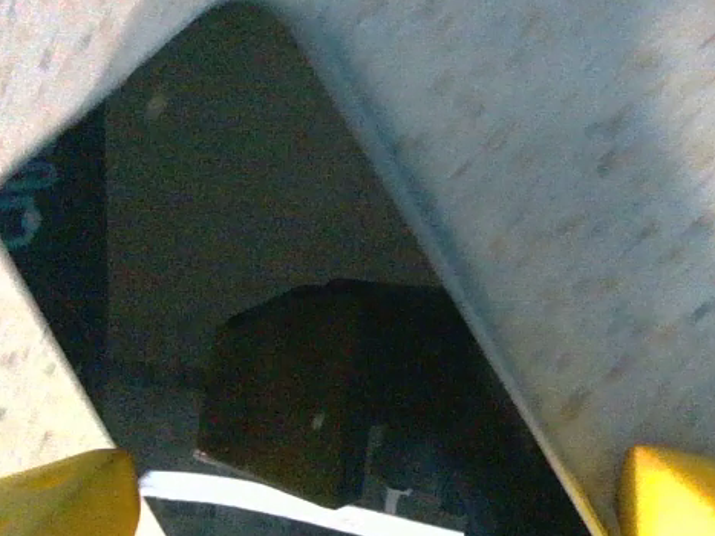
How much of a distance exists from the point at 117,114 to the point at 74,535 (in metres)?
0.071

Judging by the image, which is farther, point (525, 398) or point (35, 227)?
point (35, 227)

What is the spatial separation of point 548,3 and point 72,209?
93 mm

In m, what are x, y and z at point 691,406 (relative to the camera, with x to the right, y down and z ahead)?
(0.050, 0.021, 0.090)

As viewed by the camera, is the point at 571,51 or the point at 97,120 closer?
the point at 571,51

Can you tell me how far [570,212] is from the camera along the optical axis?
9.1cm

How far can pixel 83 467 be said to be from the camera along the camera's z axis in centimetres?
8.4

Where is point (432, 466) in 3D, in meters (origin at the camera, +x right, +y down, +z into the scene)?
(0.013, 0.033, 0.101)

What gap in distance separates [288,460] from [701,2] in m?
0.098

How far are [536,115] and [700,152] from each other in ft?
0.078

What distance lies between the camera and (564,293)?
0.093 metres

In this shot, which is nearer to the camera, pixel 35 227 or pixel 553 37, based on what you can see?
pixel 553 37

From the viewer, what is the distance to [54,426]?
126mm

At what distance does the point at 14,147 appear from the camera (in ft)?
0.391

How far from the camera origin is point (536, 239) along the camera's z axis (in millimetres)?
93

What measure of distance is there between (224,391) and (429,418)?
3.8 cm

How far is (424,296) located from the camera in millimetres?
98

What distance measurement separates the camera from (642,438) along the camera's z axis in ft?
0.303

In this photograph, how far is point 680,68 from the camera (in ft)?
0.275

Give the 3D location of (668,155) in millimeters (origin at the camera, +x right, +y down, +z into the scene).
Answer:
(45, -16, 86)

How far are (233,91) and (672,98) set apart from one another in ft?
0.228
